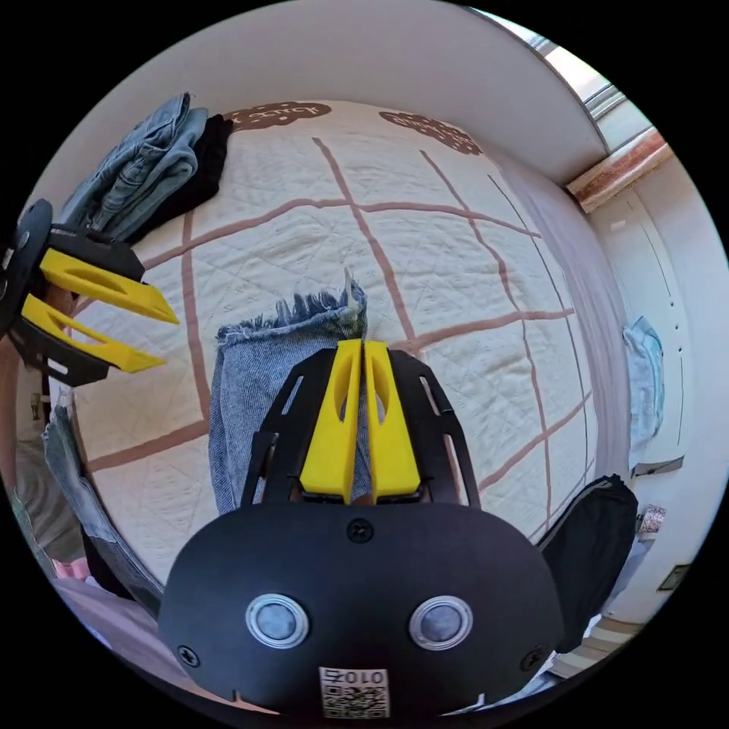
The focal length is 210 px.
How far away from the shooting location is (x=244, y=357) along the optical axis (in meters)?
0.137

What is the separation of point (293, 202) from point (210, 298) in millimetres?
120

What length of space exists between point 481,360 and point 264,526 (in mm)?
201

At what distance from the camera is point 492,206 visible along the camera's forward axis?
0.245 meters

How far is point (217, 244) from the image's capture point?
13.8cm

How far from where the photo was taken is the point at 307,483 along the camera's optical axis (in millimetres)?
62

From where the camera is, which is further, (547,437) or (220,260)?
(547,437)

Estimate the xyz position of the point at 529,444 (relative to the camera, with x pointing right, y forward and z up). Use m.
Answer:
(0.185, 0.189, -0.080)

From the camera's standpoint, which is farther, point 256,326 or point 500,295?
point 500,295

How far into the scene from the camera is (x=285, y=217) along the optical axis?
155 millimetres

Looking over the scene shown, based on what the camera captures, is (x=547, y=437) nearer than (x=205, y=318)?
No

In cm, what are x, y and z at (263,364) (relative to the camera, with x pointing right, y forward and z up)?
(-7.0, 13.9, 0.6)

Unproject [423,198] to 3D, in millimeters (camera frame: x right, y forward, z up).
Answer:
(71, 202, 209)

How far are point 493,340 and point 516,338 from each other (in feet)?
0.143

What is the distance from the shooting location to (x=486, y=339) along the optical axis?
0.621ft

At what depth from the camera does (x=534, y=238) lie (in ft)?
0.882

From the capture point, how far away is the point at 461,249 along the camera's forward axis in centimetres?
20.1

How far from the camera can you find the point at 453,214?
21.1cm

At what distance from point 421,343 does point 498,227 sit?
25.1 cm

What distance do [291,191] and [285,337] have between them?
15.6cm

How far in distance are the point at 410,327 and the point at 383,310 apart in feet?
0.086
